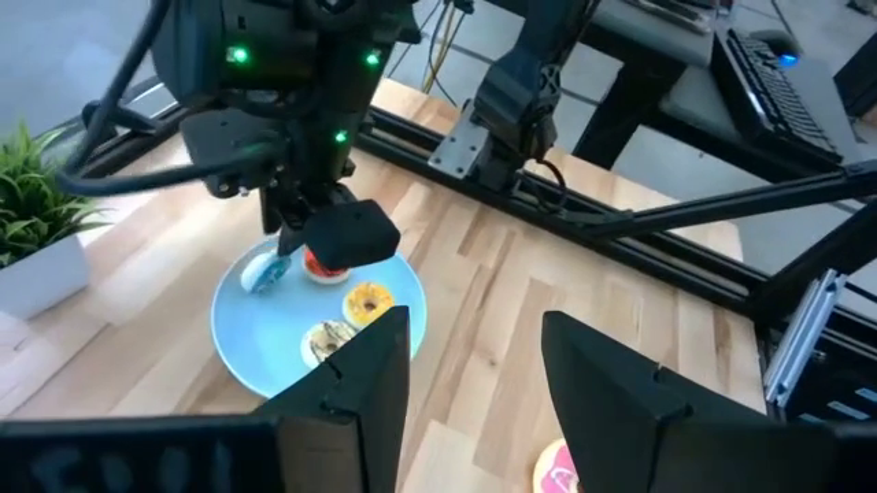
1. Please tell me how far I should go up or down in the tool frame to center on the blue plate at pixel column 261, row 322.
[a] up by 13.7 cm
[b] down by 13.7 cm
b
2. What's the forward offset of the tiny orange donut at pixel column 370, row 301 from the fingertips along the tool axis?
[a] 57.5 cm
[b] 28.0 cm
b
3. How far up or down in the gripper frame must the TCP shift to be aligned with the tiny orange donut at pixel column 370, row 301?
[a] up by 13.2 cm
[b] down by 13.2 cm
b
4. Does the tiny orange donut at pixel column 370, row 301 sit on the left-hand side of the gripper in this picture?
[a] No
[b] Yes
b
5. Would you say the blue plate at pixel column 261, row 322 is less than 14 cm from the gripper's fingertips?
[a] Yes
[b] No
b
